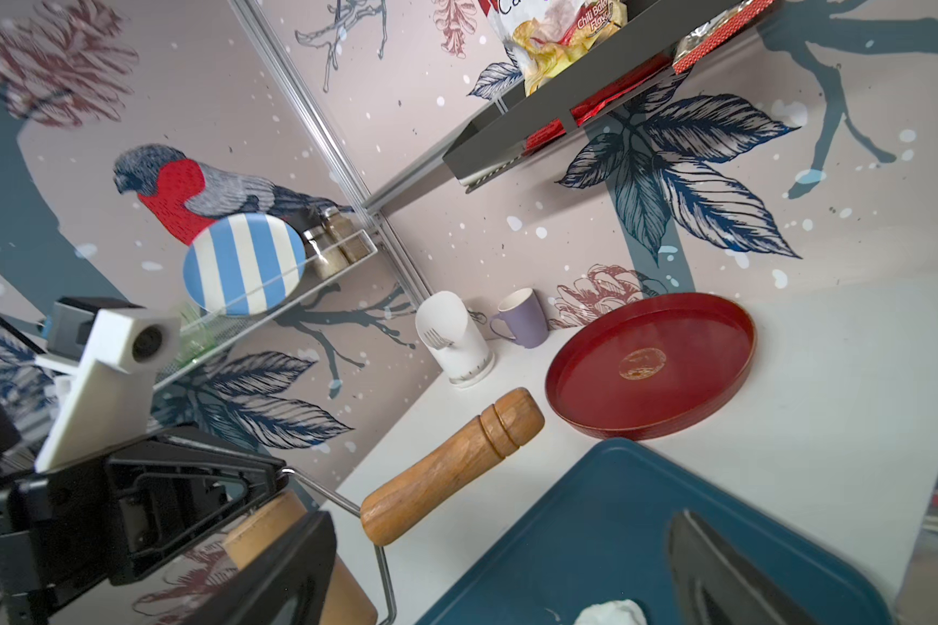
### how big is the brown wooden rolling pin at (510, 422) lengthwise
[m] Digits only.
0.115

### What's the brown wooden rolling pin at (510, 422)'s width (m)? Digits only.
0.024

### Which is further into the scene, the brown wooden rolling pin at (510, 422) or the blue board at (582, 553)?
blue board

